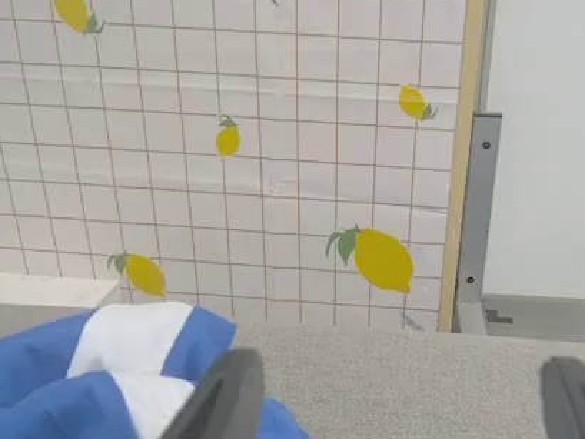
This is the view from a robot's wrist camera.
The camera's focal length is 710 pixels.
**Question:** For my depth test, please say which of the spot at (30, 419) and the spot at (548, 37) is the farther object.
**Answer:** spot at (548, 37)

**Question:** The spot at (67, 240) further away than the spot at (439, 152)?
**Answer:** Yes

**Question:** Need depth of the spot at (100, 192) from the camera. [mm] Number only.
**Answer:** 996

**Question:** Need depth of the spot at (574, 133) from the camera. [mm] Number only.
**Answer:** 1002

